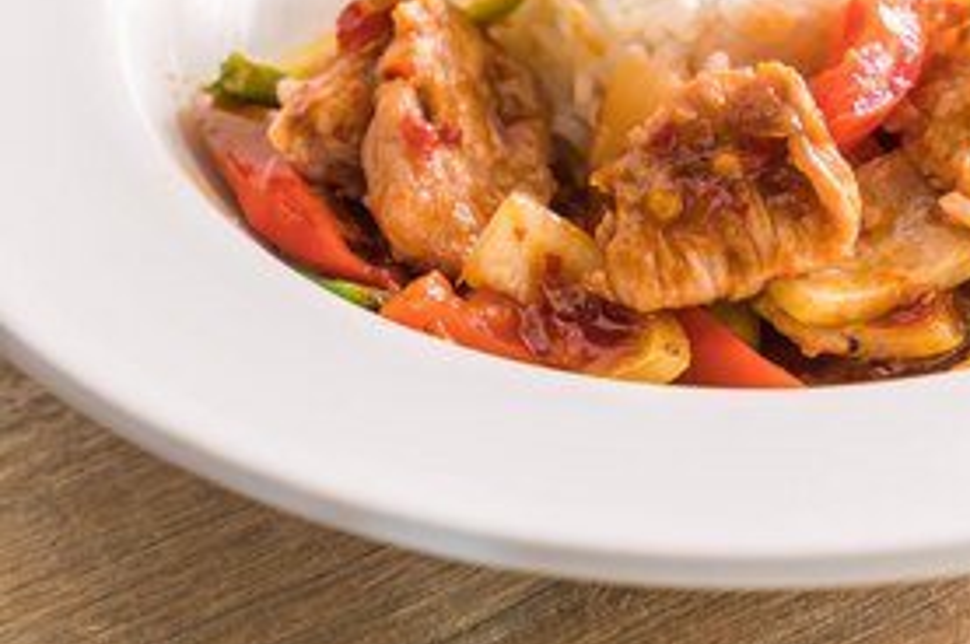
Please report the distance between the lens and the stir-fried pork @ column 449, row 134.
About 68.4 cm from the camera.
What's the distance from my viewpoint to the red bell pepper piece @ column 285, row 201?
Around 68.1 cm.
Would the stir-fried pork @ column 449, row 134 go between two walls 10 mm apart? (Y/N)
N
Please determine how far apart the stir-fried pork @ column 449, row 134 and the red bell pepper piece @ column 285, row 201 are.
roughly 2.8 cm
